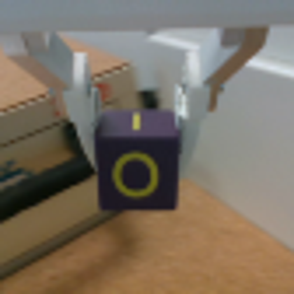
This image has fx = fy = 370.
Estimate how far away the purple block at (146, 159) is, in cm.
17.3
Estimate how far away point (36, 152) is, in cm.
42.0
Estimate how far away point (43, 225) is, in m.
0.418
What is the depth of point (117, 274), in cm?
39.9
